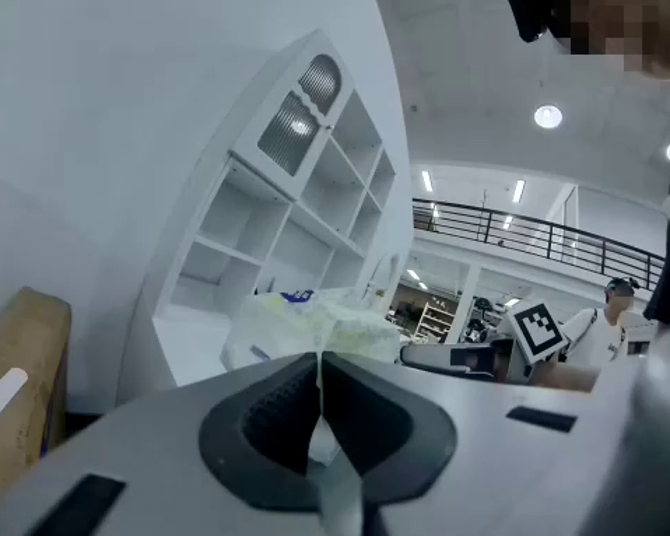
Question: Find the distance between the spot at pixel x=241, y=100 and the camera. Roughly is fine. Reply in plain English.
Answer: Roughly 2 feet from the viewpoint.

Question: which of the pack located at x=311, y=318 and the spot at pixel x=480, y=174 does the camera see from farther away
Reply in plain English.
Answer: The spot at pixel x=480, y=174 lies farther out.

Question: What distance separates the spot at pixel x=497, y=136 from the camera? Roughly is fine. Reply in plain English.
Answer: Estimated at 13 feet.

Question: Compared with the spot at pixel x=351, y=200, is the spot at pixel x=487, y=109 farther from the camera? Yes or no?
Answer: Yes.

